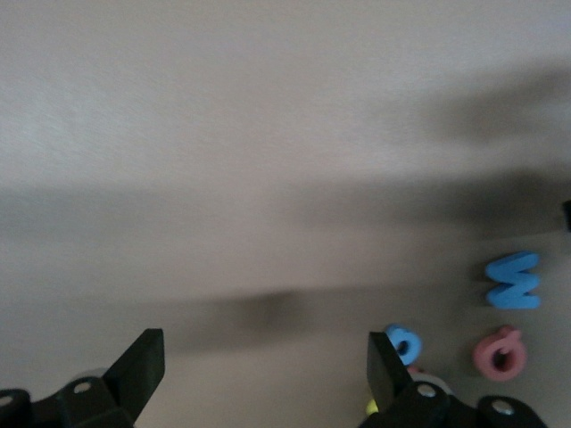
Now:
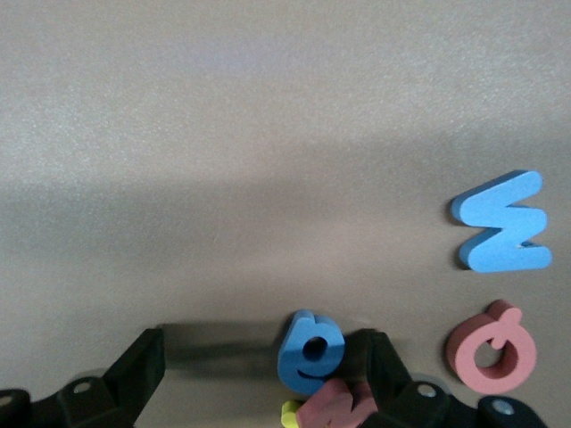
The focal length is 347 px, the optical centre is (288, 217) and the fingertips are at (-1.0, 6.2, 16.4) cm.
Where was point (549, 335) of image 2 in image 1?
[535, 348]
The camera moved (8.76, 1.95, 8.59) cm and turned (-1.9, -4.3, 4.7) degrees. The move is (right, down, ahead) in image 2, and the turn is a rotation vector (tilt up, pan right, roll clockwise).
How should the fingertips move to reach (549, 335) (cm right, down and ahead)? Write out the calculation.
Same point in image 1: (535, 348)
Lens distortion: small, but the point shifts too little to triangulate reliably
Depth by eye ≈ 14.6 cm
Right of the camera = (x − centre x) × depth ÷ focal length = (549 − 288) × 14.6 ÷ 347 = 11.0 cm
Down from the camera = (y − centre y) × depth ÷ focal length = (335 − 217) × 14.6 ÷ 347 = 5.0 cm
From the fingertips = (right, down, depth) − fingertips = (11.0, 5.0, 14.6) − (-1.0, 6.2, 16.4) = (12.0, -1.2, -1.8) cm
Between the fingers? no
